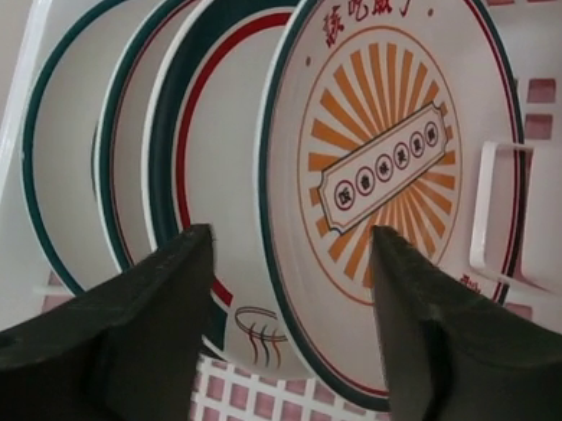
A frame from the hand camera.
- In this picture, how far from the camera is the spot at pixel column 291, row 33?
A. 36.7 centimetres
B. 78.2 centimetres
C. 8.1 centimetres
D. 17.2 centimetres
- D
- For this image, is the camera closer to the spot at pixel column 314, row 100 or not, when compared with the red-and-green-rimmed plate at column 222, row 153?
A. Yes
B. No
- A
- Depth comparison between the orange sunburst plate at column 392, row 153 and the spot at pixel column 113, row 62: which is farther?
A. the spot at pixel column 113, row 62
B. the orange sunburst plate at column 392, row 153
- A
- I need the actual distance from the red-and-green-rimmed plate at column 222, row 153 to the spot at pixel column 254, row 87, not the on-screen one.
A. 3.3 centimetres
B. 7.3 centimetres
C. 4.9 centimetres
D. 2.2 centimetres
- A
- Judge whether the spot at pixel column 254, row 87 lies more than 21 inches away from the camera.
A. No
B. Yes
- A
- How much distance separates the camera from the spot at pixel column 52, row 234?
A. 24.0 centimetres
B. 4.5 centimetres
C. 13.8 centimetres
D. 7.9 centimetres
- A
